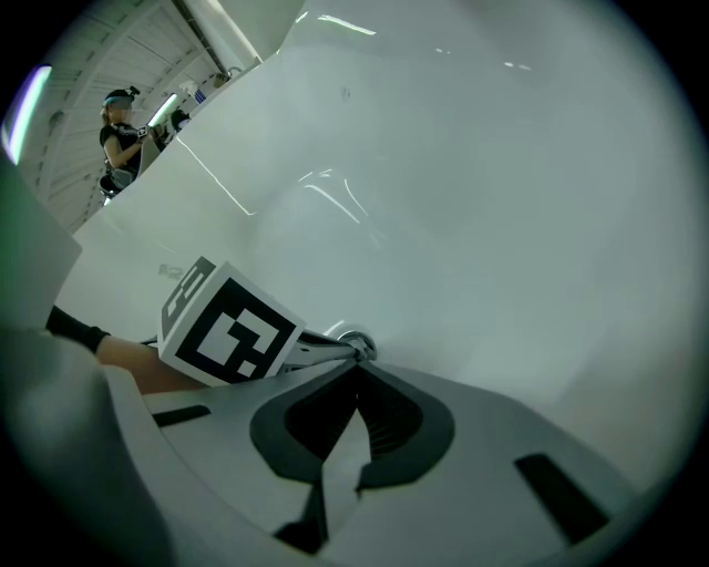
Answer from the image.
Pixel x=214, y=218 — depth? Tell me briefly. Measured from the camera, pixel x=214, y=218 is 496mm away.
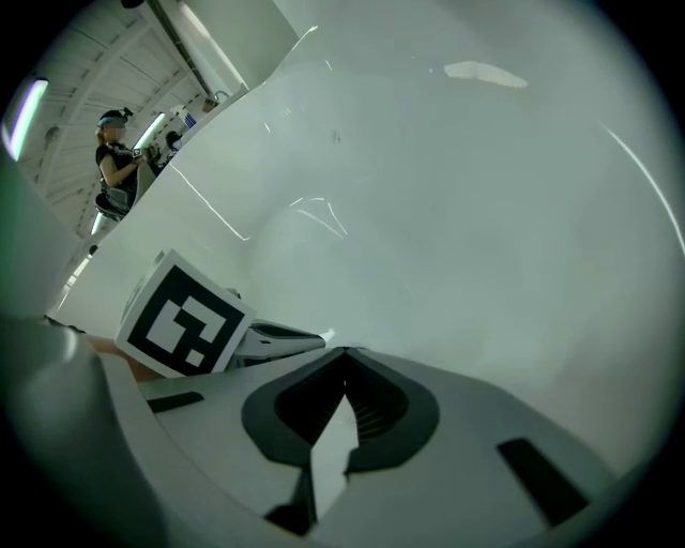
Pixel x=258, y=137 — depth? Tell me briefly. Measured from the camera, pixel x=258, y=137 is 488mm away.
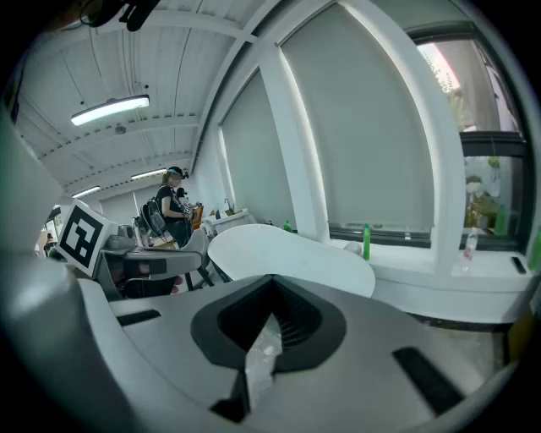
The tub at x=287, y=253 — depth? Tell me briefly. Measured from the camera, the tub at x=287, y=253 is 1101mm away.
